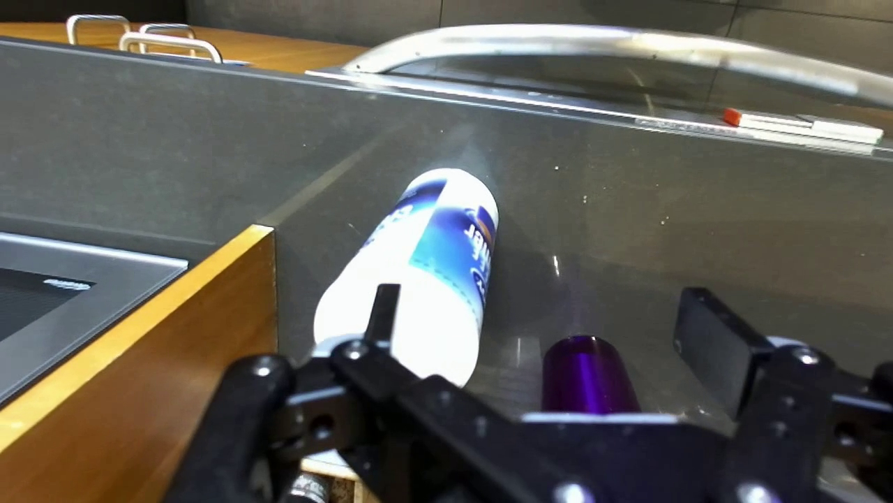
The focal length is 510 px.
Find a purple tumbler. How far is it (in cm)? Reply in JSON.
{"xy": [589, 377], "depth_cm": 37.5}
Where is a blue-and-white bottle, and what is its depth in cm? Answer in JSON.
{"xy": [433, 275], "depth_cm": 22.6}
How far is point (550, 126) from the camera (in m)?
0.359
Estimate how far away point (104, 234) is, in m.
0.464
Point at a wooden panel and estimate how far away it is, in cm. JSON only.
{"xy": [202, 336], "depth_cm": 34.0}
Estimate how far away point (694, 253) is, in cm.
37.7
